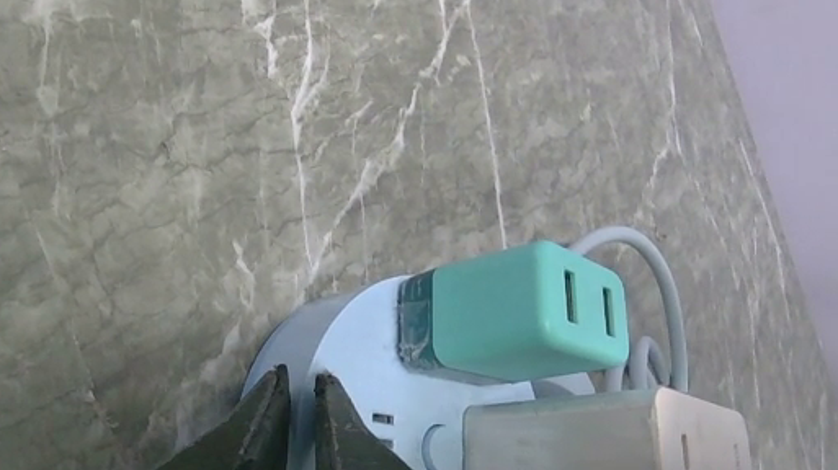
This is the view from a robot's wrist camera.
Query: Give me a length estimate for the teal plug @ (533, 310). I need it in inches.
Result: 2.2 in.
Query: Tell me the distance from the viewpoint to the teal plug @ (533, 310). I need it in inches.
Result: 5.5 in.
